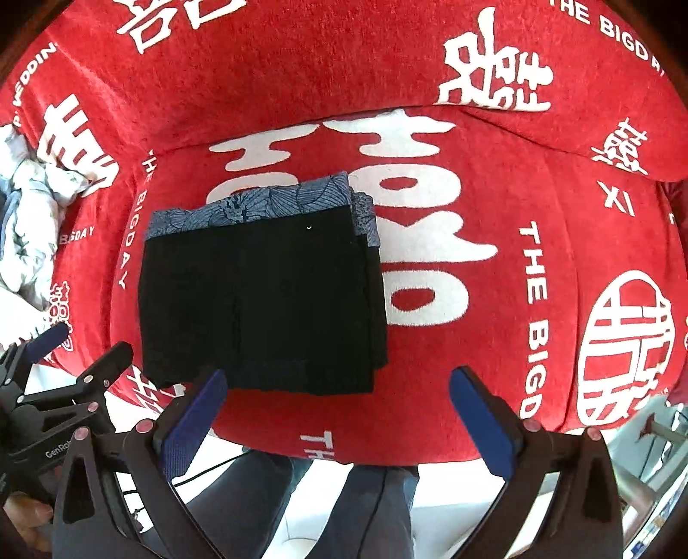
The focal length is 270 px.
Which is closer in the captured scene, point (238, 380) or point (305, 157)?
point (238, 380)

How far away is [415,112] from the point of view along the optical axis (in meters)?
0.302

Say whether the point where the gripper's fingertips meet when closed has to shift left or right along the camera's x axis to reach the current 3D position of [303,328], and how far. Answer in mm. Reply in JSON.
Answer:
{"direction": "left", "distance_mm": 31}

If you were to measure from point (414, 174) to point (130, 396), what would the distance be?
60.9cm

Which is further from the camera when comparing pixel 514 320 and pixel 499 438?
pixel 514 320

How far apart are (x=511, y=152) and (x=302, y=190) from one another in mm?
320

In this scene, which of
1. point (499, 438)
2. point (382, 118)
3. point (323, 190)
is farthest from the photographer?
point (382, 118)

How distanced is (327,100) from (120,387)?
0.614 meters

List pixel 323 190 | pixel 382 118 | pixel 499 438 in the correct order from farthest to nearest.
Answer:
1. pixel 382 118
2. pixel 323 190
3. pixel 499 438

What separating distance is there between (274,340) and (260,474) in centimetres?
26.0

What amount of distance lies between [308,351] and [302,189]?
0.144 metres

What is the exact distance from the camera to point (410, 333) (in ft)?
0.906

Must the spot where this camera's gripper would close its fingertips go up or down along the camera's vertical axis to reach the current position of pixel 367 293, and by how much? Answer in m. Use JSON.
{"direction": "up", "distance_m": 0.036}

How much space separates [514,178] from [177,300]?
455 mm

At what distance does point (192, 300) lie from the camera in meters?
0.247

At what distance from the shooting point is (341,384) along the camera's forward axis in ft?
0.692

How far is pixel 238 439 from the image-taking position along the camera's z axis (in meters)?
0.327

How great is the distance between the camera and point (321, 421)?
0.294 metres

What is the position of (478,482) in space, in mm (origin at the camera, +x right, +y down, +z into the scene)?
(547, 745, 727)

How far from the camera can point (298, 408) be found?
29.7 centimetres

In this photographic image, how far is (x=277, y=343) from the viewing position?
22.9 centimetres

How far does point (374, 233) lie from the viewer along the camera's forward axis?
24.8 cm

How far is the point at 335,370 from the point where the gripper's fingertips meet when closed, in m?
0.088

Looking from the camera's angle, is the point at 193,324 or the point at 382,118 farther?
the point at 382,118

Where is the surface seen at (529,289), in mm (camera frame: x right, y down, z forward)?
(233, -3, 263)

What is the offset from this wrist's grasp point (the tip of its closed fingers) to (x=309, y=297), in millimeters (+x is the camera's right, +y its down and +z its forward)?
(-26, -32, 95)

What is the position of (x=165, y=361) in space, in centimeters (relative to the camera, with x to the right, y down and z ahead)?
(-19.9, 8.0, 24.9)
